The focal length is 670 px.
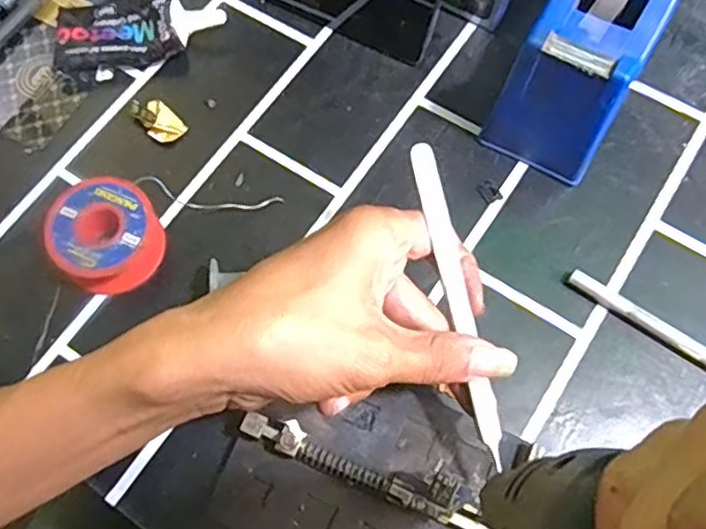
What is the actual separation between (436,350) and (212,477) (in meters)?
0.122

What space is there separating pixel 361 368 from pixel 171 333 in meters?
0.070

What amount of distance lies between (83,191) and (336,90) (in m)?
0.155

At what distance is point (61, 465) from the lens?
261mm

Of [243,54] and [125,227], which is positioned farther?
[243,54]

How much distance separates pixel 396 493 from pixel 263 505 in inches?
2.36

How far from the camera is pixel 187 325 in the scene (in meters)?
0.235

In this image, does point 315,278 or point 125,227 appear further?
point 125,227

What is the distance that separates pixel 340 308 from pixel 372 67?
0.673 ft

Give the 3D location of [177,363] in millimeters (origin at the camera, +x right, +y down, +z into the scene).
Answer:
(-62, 35, 231)

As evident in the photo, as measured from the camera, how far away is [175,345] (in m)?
0.232

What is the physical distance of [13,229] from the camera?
1.140 ft

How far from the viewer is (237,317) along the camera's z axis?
232 millimetres

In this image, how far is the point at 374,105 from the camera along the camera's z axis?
386 mm

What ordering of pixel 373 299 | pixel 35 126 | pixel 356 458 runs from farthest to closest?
1. pixel 35 126
2. pixel 356 458
3. pixel 373 299

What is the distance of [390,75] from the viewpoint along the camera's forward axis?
0.396 metres

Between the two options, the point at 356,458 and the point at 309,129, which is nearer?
the point at 356,458

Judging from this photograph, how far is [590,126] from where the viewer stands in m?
0.332

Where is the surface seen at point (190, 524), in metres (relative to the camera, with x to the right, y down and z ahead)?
(-0.073, 0.116, 0.292)

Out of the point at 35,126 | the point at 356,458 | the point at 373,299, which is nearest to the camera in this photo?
the point at 373,299

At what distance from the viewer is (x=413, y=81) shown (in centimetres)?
39.3

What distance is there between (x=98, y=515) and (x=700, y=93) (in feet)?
1.637

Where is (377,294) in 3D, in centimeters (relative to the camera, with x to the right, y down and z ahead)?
(0.9, 1.2, 25.8)
